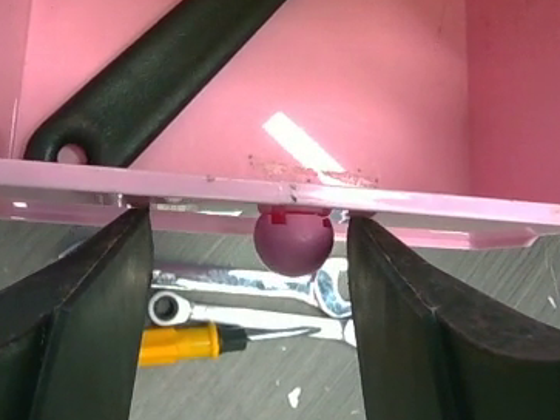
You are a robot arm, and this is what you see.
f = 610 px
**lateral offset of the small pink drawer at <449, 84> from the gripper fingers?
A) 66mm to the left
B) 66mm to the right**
B)

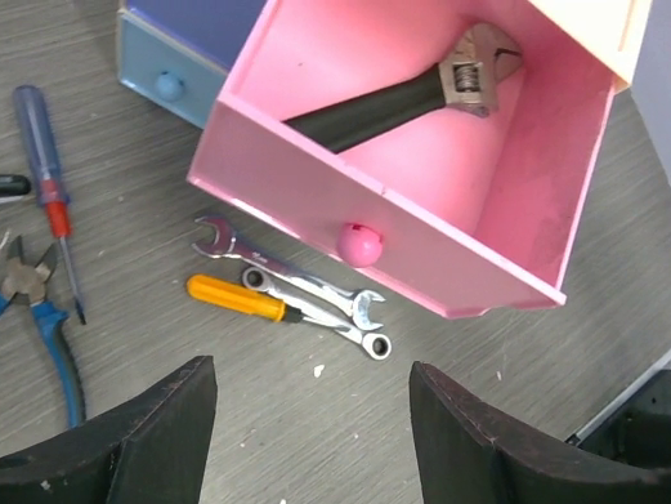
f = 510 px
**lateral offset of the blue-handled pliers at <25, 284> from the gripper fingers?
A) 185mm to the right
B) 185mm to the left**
B)

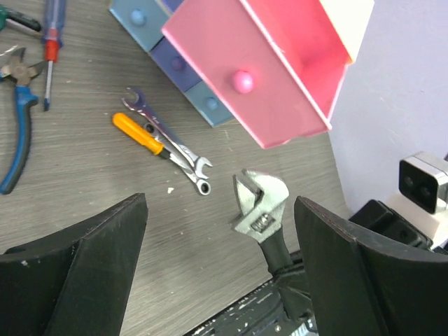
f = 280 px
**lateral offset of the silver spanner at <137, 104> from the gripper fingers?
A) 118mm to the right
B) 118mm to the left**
B)

